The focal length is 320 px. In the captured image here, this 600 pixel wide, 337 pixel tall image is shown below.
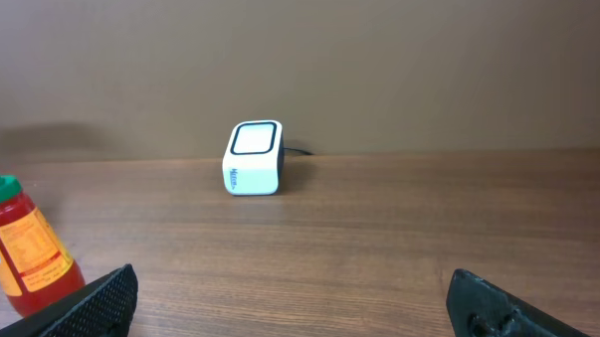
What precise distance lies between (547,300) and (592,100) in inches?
16.05

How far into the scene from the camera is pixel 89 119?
68.8cm

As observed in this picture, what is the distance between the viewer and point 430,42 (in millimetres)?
523

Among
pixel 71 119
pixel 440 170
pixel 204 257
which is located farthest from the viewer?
pixel 71 119

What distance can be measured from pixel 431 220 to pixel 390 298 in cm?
14.7

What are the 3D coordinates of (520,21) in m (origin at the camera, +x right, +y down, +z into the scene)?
(0.335, -0.224, 0.492)

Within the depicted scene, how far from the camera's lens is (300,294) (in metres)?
0.33

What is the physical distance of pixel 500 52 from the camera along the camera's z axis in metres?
0.51

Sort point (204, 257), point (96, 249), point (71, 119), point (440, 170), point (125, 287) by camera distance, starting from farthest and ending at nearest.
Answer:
point (71, 119)
point (440, 170)
point (96, 249)
point (204, 257)
point (125, 287)

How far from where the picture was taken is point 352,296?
1.060 feet

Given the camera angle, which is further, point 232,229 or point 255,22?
point 255,22

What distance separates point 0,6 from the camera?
1.979 ft

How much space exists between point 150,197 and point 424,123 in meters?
0.50

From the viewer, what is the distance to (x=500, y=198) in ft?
1.49

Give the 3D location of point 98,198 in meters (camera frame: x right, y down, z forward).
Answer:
(-0.361, 0.053, 0.566)

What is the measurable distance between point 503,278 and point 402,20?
1.304ft

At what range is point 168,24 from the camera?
57.1 cm

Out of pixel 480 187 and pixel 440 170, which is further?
pixel 440 170

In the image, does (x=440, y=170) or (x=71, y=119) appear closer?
(x=440, y=170)

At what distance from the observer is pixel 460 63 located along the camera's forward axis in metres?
0.53

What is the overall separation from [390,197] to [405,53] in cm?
24.4

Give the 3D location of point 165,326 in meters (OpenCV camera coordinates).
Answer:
(-0.130, 0.153, 0.308)

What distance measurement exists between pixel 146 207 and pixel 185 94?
236mm
